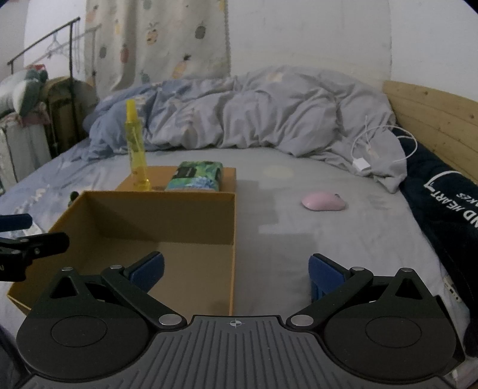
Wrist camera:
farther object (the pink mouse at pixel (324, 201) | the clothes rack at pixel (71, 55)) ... clothes rack
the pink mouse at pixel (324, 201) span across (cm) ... 5
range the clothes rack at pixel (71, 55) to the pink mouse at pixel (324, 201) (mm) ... 1765
